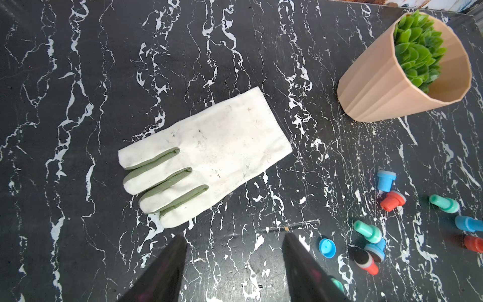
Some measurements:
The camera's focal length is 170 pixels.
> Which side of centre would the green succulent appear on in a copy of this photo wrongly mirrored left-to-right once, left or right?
Left
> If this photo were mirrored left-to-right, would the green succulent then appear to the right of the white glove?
No
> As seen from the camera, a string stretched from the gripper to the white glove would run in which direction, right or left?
Left
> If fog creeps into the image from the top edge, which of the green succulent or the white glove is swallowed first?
The green succulent
